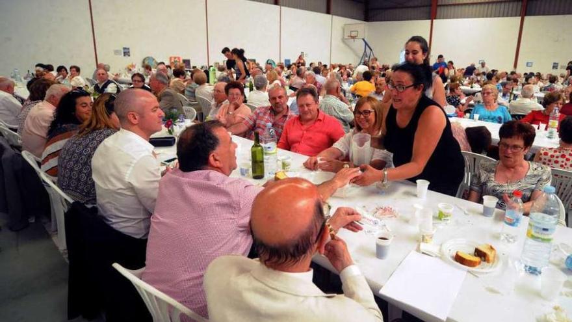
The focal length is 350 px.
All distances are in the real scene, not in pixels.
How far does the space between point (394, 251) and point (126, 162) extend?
143 centimetres

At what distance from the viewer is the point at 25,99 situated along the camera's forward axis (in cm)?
601

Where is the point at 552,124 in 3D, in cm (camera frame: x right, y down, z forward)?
(306, -42, 397)

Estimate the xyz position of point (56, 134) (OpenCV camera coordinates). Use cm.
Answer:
(-181, -21, 274)

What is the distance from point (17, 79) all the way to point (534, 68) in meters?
18.7

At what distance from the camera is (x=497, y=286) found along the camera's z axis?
4.10 ft

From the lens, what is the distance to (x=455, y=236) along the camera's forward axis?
1582 mm

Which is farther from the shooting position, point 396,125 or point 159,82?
point 159,82

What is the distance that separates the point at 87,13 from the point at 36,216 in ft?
27.6

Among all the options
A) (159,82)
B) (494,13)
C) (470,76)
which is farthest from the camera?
(494,13)

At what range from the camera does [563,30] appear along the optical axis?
46.3ft

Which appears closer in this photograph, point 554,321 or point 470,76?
point 554,321

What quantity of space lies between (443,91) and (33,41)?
10387mm

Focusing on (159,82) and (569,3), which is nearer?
(159,82)

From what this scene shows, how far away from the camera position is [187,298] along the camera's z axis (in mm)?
1276

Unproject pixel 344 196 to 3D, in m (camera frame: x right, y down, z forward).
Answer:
(0.34, 0.21, 2.02)

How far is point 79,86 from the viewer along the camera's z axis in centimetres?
767

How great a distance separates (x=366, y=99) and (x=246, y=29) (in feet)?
40.8

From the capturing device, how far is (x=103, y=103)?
248 cm

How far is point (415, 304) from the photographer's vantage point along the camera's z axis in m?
1.16

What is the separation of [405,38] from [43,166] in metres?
18.8

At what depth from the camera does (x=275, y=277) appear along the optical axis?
86 cm

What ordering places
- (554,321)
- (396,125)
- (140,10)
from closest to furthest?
(554,321) → (396,125) → (140,10)
